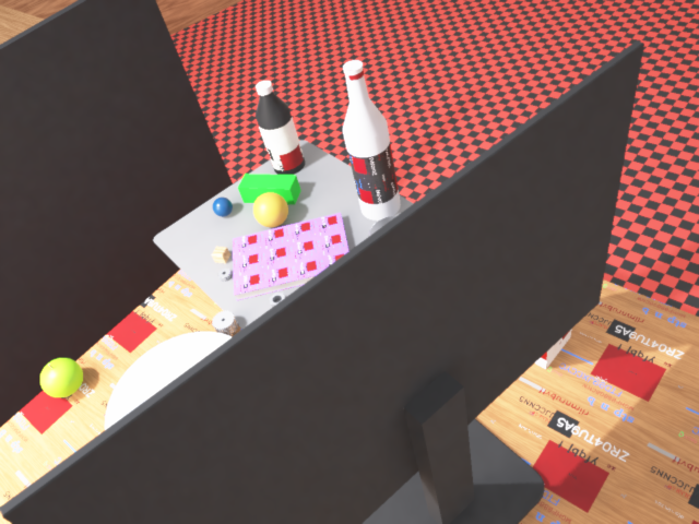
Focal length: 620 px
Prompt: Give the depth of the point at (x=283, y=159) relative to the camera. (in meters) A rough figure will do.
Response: Maybe 1.27 metres.

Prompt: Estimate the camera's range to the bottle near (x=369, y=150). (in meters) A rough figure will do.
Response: The depth is 1.04 metres.

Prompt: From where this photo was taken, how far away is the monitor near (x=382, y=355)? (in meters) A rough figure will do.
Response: Somewhere near 0.51 metres.

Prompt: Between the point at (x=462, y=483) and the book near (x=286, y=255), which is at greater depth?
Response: The book near (x=286, y=255) sits farther back.

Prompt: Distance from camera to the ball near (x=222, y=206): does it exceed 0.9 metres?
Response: yep

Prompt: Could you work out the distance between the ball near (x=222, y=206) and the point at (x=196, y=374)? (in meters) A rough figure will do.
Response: Just about 0.87 metres.

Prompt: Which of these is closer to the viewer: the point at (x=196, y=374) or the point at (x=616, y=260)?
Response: The point at (x=196, y=374).

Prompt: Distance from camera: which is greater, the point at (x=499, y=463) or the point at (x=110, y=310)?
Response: The point at (x=110, y=310) is further.

